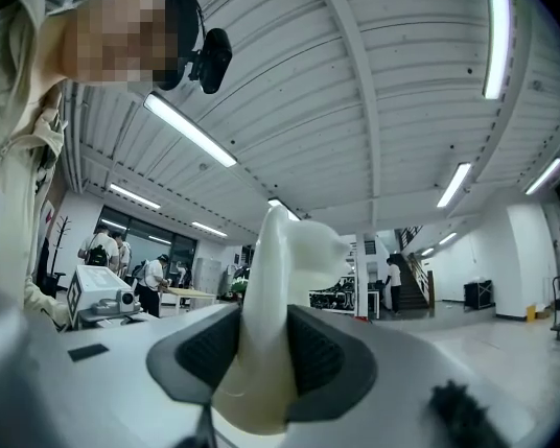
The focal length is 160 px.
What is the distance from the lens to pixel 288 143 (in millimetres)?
1938

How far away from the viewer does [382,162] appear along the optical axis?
6.840ft

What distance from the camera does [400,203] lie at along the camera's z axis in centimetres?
310.2

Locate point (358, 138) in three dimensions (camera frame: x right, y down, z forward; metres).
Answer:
(1.008, -1.074, 1.781)

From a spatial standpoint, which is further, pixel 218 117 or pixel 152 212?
pixel 152 212

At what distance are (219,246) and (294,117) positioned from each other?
512.3 cm

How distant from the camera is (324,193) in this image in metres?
3.012

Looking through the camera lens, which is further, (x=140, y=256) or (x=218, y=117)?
(x=140, y=256)

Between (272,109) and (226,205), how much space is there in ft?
8.260

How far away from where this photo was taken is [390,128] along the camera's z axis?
5.122ft

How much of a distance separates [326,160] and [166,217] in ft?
15.795

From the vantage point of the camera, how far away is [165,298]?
150.48 inches

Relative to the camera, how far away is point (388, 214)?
3.631 metres

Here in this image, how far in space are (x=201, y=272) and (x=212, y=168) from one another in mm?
3682

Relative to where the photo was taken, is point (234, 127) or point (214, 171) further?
point (214, 171)

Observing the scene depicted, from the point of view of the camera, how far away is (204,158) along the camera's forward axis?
213.7 centimetres

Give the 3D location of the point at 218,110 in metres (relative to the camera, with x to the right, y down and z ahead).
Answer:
(-0.649, -1.270, 1.457)

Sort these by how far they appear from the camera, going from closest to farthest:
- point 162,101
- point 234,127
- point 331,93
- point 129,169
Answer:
1. point 162,101
2. point 331,93
3. point 234,127
4. point 129,169

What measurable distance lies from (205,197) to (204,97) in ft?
7.505

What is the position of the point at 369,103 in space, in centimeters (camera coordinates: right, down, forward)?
(84.7, -110.6, 118.1)

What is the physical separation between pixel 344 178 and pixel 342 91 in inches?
57.19

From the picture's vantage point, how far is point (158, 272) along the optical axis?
2.361m

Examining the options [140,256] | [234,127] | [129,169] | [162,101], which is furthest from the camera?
[140,256]
